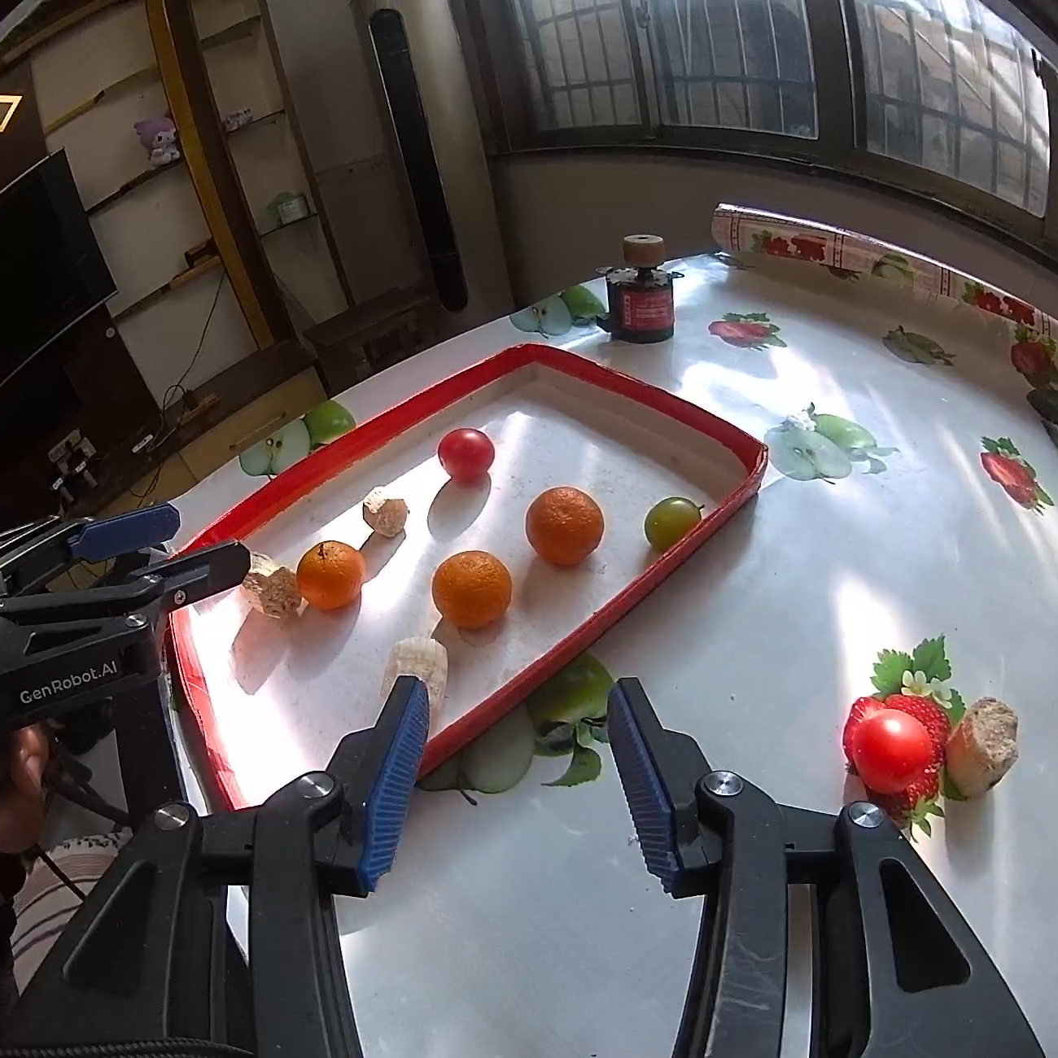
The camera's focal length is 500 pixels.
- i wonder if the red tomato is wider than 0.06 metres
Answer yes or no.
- no
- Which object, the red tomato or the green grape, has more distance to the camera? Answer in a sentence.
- The red tomato is deeper.
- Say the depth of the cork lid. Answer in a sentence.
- The depth is 0.334 metres.
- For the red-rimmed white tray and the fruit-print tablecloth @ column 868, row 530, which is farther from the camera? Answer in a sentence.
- It would be the fruit-print tablecloth.
